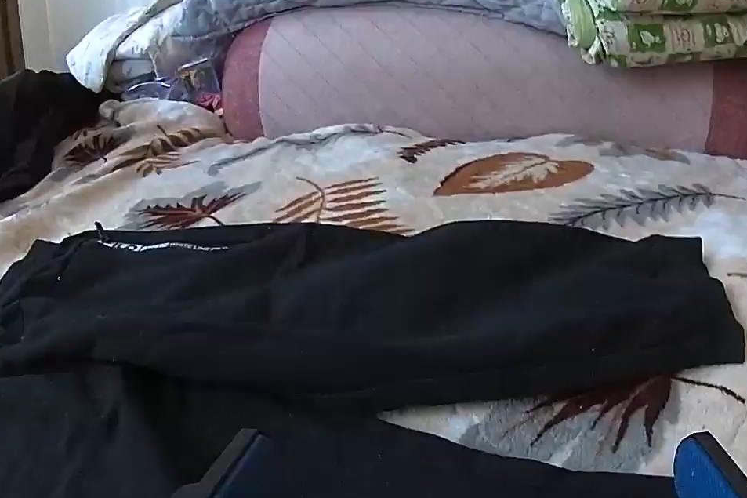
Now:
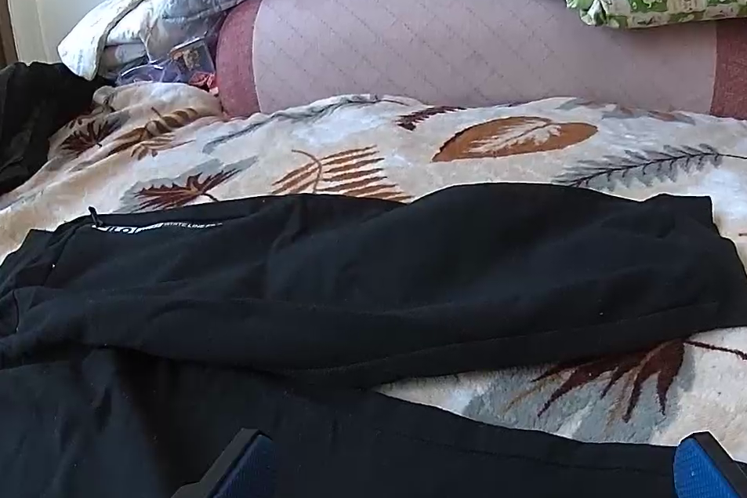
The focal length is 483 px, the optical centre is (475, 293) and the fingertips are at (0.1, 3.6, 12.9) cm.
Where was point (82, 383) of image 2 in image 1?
[89, 395]
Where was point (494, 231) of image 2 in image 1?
[493, 267]
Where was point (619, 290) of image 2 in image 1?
[612, 327]
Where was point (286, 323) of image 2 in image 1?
[292, 349]
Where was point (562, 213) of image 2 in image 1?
[558, 252]
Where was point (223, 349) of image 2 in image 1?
[231, 372]
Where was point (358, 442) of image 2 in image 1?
[362, 464]
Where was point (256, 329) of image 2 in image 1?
[263, 353]
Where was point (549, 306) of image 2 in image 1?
[544, 342]
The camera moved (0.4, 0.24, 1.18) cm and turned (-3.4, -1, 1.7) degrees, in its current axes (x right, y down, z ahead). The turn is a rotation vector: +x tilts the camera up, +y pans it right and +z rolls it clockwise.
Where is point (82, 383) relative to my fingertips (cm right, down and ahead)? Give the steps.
Match in image 1: (89, 395)
Lens distortion: too large to triangulate
Depth by eye ≈ 17.8 cm
Right of the camera ≈ -19.6 cm
Down from the camera ≈ 4.5 cm
From the fingertips = (right, down, depth) − fingertips = (-19.6, 4.5, 17.8) − (0.1, 3.6, 12.9) = (-19.7, 0.9, 4.9) cm
Between the fingers? no
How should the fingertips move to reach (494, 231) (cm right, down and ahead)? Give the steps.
Match in image 1: (493, 267)
Lens distortion: small
Corrected for the turn = (493, 267) rotated by (3.4, 1, -1.7) degrees = (500, 237)
Parallax in x = 500 − 494 = 6 px, too small to triangulate
Depth by eye ≈ 27.9 cm
Right of the camera = (x − centre x) × depth / focal length = (494 − 475) × 27.9 / 483 = 1.1 cm
Down from the camera = (y − centre y) × depth / focal length = (231 − 293) × 27.9 / 483 = -3.6 cm
From the fingertips = (right, down, depth) − fingertips = (1.1, -3.6, 27.9) − (0.1, 3.6, 12.9) = (1.0, -7.2, 15.0) cm
Between the fingers? no
